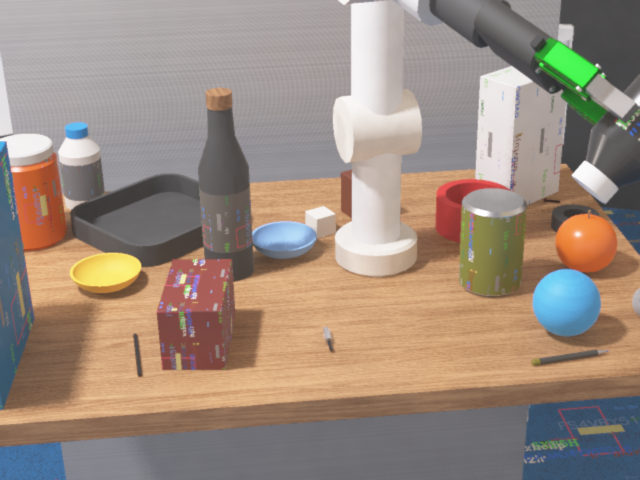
Range to the ball near 566,302? 1.16 m
Check whether the distance from the camera to the block near 321,221 is below 3.4 m. Answer yes or no. Yes
For this image, determine the depth of pixel 75,216. 1.43 m
If I drew a straight line from the block near 321,221 to the tray near 144,219, how long would it be? 0.25 m
Is it more than 0.7 m from the camera to the bowl near 284,239? Answer yes or no. Yes
Work out how much farther pixel 412,425 lies from the camera than the tray near 144,219 does. 0.48 m
